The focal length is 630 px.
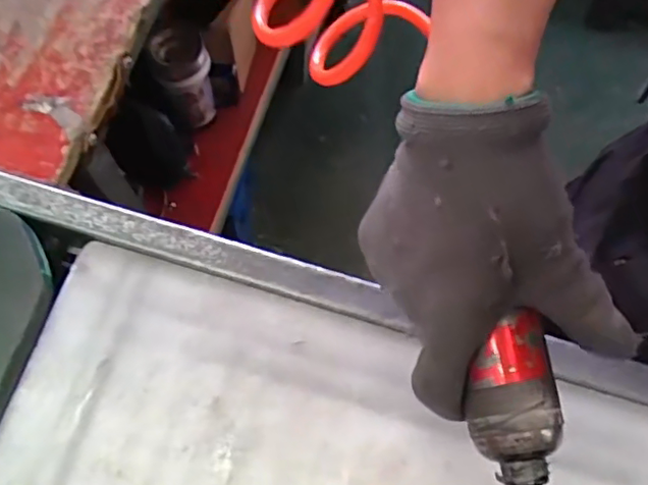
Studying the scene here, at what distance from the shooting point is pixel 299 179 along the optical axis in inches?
48.99

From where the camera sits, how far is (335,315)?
0.38 m

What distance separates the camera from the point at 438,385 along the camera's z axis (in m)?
0.27

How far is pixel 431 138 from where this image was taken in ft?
0.83

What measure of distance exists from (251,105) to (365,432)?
775mm

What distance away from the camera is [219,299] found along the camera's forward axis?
38.3 cm

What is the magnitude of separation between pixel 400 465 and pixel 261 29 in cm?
24.8

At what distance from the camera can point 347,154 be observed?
1279mm

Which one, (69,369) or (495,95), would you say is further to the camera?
(69,369)

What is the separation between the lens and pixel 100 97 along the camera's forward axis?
1.435 ft

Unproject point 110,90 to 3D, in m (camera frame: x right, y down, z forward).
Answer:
(-0.151, -0.108, 0.443)

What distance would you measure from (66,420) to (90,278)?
3.32 inches

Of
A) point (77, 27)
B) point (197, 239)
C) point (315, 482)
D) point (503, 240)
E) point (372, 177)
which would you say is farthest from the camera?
point (372, 177)

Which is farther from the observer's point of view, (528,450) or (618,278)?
(618,278)

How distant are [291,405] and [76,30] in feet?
1.00

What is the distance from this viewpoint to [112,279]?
1.264ft

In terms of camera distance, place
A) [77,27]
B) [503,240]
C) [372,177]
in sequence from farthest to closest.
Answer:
[372,177], [77,27], [503,240]

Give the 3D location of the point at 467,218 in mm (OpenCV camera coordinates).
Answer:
(58, -10, 252)

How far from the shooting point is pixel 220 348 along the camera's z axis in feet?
1.23

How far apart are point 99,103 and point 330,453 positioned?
0.922ft

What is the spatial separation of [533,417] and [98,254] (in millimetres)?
270

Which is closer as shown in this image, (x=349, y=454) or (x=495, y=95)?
(x=495, y=95)

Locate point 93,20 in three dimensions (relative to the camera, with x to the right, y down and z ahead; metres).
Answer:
(-0.166, -0.160, 0.451)
